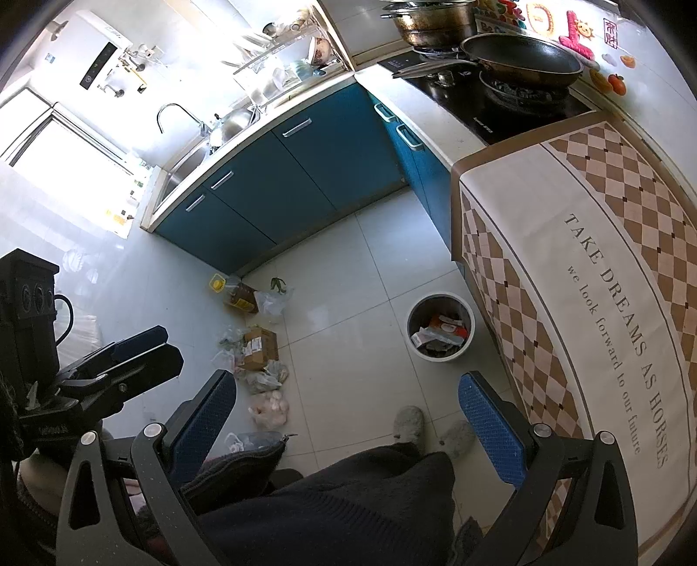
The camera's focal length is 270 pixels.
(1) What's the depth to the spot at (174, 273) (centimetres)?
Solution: Approximately 117.3 cm
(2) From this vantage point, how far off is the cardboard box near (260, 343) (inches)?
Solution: Approximately 51.2 in
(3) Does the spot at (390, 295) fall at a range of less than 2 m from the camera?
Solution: Yes
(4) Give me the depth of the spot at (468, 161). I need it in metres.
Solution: Approximately 0.435 m
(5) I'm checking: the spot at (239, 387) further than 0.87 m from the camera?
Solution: Yes
